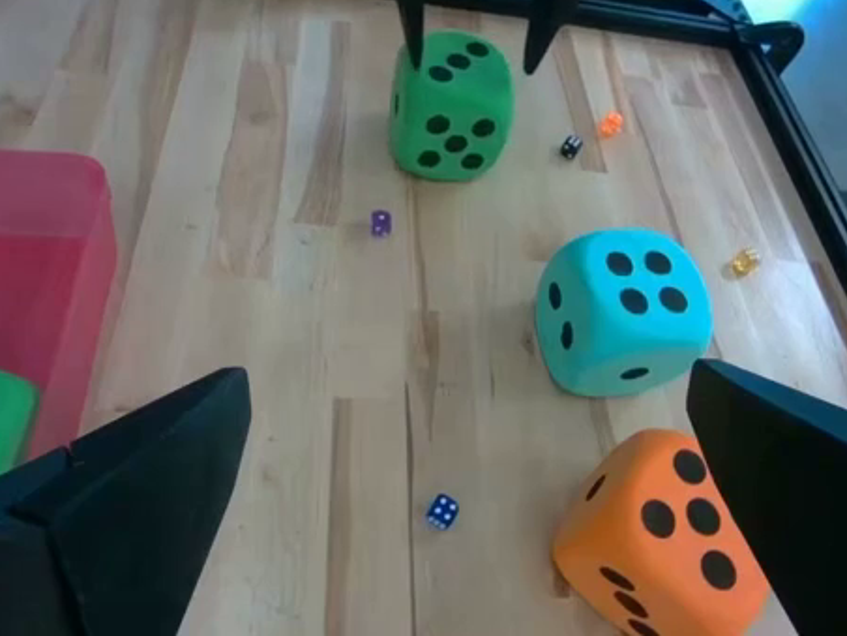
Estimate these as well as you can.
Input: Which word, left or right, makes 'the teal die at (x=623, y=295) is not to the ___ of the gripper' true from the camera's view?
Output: left
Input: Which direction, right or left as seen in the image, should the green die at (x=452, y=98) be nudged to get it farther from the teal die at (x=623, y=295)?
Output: left
